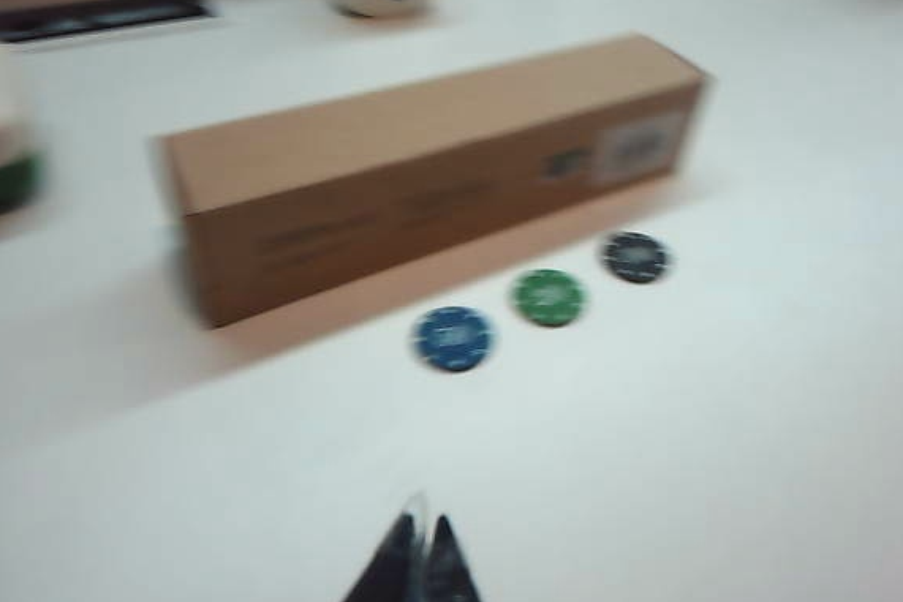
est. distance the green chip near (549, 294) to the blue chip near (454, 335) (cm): 5.7
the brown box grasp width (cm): 8.7
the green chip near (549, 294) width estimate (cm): 3.8
